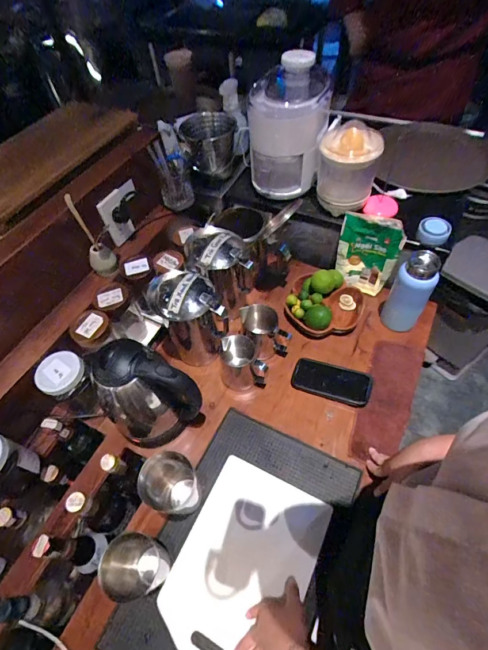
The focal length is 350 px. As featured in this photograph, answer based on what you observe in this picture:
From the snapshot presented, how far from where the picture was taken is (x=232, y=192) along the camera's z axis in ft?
3.06

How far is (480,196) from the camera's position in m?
1.50

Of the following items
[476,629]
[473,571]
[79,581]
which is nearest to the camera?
[476,629]

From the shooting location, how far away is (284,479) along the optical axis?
67.2cm

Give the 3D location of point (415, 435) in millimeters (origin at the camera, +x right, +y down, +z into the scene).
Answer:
(636, 412, 1289)

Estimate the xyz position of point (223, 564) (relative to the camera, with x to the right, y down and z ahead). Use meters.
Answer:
(-0.035, 0.404, 0.587)

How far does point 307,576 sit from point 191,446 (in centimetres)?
31.1

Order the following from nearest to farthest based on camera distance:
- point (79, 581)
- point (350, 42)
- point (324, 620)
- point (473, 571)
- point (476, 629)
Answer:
point (476, 629), point (473, 571), point (324, 620), point (79, 581), point (350, 42)

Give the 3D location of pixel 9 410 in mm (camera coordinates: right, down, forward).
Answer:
(-475, 174, 703)

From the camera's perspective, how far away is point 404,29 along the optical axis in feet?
2.32

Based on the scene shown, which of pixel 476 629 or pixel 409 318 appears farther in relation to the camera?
pixel 409 318

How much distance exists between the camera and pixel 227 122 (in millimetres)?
887

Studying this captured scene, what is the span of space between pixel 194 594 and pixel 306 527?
212 mm

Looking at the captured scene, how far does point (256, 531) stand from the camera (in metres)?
0.61

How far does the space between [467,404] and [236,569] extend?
115.1 cm

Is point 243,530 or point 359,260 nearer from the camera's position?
point 243,530

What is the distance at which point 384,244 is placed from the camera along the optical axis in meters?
0.80

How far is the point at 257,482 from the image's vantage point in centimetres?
65.1

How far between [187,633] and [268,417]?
37.1cm

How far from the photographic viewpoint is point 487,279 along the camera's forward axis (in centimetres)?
110.0

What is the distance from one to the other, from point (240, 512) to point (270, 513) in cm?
5.5

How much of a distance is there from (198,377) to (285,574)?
1.398ft

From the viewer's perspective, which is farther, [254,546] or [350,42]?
[350,42]
